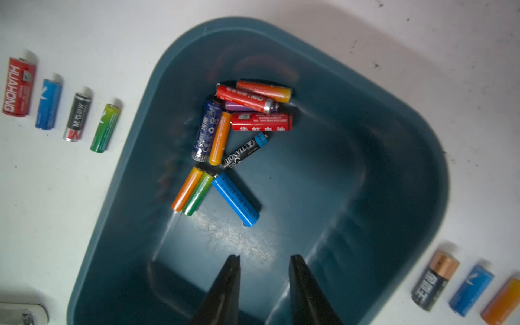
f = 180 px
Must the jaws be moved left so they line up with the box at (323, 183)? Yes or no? No.
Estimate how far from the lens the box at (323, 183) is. It's 6.0 in away.
